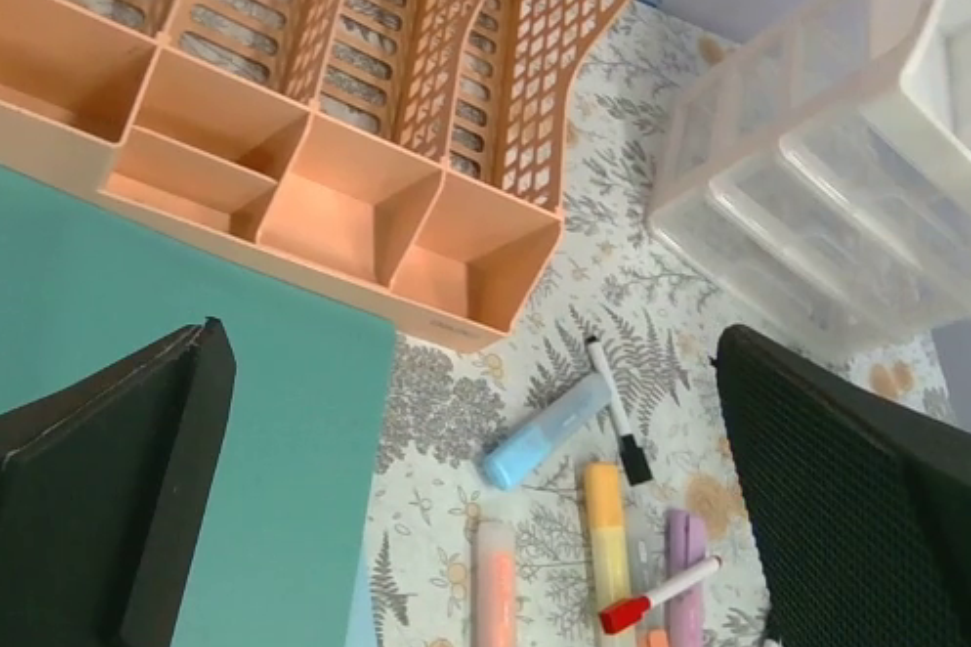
Q1. Fingertips to the folder at (98, 337), what's the distance, in centimeters?
A1. 31.0 centimetres.

Q2. From where this photo was taken, how far away is the highlighters at (604, 513), in centimeters?
A2. 52.5 centimetres.

Q3. Please report the left/right offset of the highlighters at (604, 513) from the gripper. (Unit: centimeters)
A3. 7.9 centimetres to the right.

